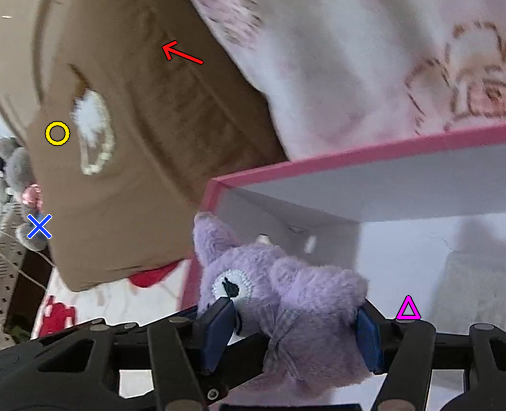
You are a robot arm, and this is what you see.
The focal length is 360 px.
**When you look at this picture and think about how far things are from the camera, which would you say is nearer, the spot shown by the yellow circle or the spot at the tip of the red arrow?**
spot at the tip of the red arrow

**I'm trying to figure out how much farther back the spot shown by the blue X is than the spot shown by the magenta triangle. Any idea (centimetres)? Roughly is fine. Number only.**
85

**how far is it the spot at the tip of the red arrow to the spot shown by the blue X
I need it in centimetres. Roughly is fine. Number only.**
107

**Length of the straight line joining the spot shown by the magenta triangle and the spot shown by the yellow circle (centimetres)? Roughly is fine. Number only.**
55

